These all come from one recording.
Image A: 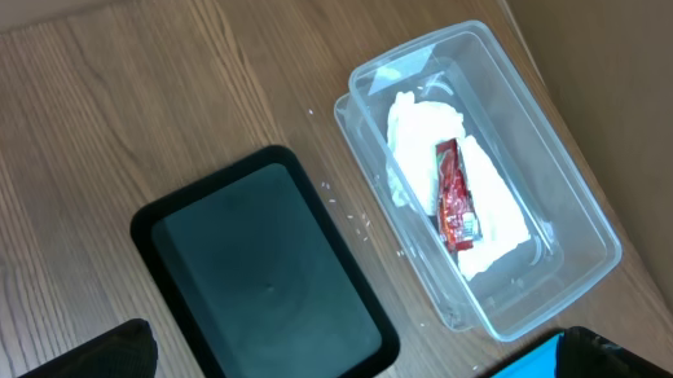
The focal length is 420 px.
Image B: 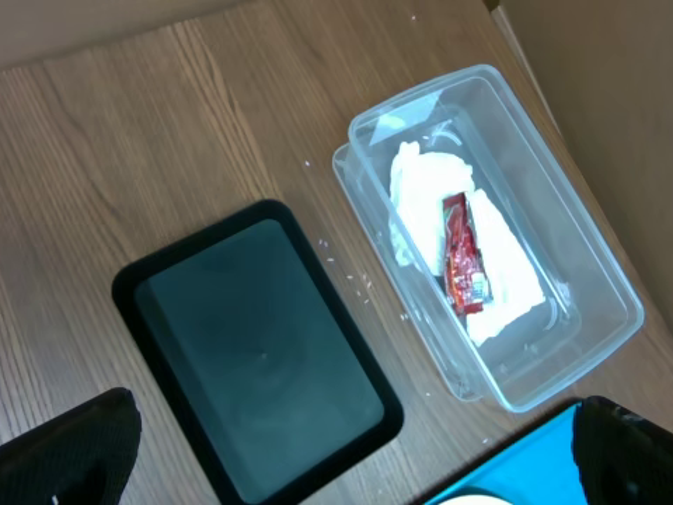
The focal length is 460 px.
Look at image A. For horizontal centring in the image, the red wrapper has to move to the left.
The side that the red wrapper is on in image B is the right.
